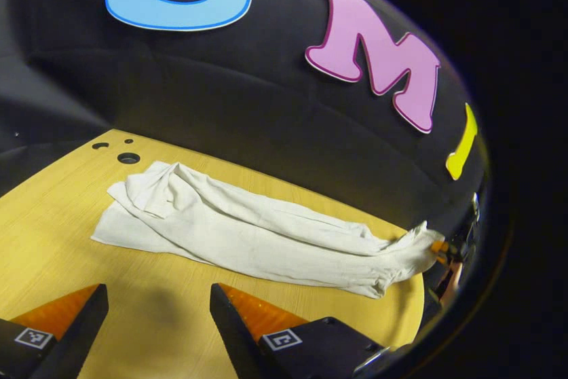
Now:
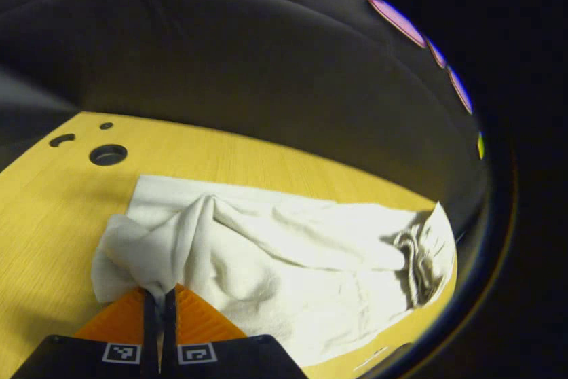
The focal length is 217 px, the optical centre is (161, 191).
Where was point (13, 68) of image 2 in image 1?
[71, 91]
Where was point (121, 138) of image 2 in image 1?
[137, 150]
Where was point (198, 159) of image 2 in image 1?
hidden
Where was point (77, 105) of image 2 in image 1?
[110, 124]
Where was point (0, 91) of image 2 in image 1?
[59, 104]
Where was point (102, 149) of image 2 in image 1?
[125, 154]
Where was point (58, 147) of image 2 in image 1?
[97, 150]
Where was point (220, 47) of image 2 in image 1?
[200, 103]
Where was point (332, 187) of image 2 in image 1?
[268, 192]
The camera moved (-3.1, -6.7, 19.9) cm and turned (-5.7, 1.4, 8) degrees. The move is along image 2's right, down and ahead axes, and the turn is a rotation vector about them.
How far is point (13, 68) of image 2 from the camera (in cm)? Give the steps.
Match in image 1: (71, 91)
Lens distortion: too large to triangulate
Estimated depth ≈ 27.0 cm
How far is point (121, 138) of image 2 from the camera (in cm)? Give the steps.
Match in image 1: (137, 150)
Lens distortion: too large to triangulate
Estimated depth ≈ 31.5 cm
